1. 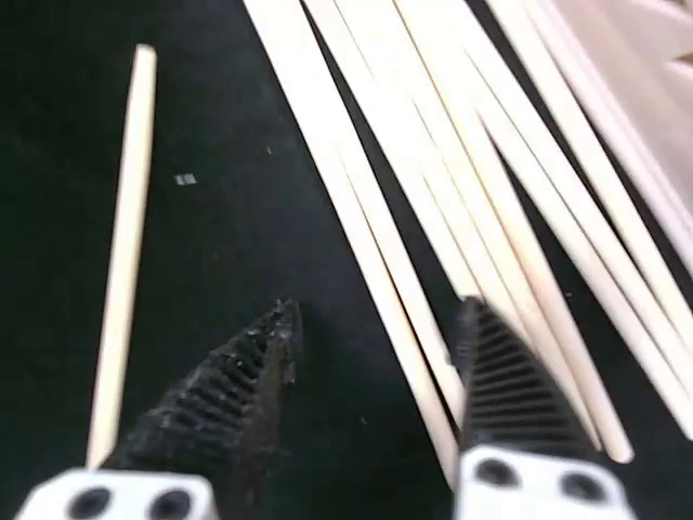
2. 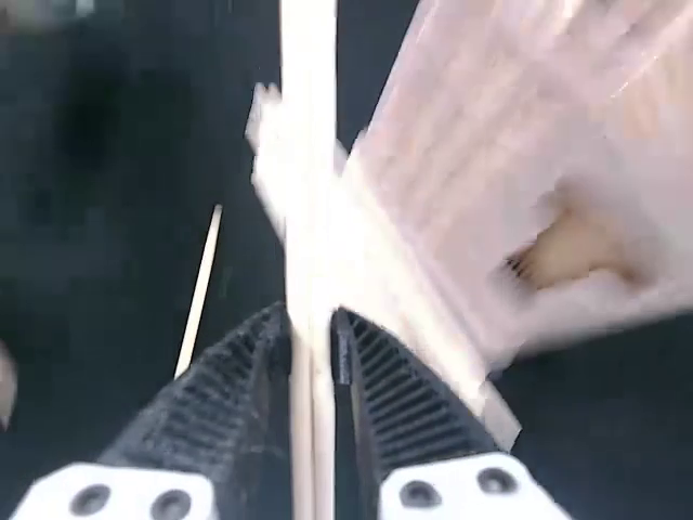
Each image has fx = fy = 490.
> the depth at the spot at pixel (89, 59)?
277 millimeters
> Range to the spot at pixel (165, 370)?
237 millimeters
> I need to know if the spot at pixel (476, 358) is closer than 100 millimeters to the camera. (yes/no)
no
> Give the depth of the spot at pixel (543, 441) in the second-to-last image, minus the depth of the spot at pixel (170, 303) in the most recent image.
-163 millimeters
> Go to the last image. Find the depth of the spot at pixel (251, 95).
292 millimeters
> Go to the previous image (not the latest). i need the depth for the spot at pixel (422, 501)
135 millimeters
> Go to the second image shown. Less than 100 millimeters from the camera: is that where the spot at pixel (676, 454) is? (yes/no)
no
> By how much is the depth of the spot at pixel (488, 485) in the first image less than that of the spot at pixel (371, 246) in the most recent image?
194 millimeters
